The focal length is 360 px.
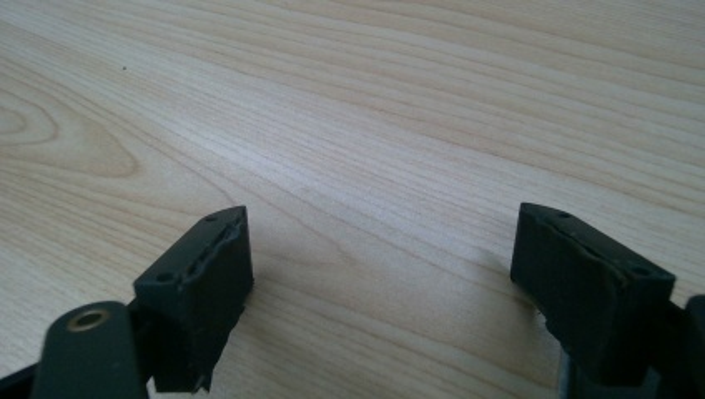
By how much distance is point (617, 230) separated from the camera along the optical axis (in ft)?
0.37

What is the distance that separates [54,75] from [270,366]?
0.15 meters

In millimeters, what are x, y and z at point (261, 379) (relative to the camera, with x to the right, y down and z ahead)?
(-23, 46, 91)

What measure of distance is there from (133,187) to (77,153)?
28mm

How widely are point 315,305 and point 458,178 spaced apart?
6.2cm

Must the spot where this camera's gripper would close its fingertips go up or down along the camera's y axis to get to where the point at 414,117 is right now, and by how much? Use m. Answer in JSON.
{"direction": "up", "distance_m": 0.037}

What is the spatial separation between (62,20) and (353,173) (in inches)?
6.13

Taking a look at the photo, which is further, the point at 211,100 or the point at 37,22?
the point at 37,22

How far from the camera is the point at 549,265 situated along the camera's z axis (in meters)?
0.07

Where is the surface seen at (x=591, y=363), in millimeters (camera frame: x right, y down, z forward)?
(43, 29, 64)

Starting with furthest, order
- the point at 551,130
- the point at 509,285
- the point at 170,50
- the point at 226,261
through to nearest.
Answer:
the point at 170,50 > the point at 551,130 > the point at 509,285 > the point at 226,261

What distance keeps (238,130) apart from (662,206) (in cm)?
14.5

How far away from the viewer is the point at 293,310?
3.92 inches

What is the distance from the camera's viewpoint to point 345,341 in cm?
9.5

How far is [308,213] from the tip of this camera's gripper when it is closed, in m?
0.02

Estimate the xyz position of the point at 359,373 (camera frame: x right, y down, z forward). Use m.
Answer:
(0.002, 0.044, 0.091)

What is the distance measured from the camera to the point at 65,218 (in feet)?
0.37

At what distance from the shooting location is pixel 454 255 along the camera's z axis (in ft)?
0.35

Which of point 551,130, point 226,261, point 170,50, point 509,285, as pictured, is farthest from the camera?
point 170,50

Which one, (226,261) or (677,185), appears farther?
(677,185)

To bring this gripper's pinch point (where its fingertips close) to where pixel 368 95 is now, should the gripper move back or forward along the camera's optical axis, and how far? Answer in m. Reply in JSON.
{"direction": "forward", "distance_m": 0.028}

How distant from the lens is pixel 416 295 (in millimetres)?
102

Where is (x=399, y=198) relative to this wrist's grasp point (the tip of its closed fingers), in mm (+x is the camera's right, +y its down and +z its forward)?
(7, -7, 5)

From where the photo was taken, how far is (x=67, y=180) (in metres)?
0.12

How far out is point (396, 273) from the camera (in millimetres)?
105

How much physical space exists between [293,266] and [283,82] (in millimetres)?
77

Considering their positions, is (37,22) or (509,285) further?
(37,22)
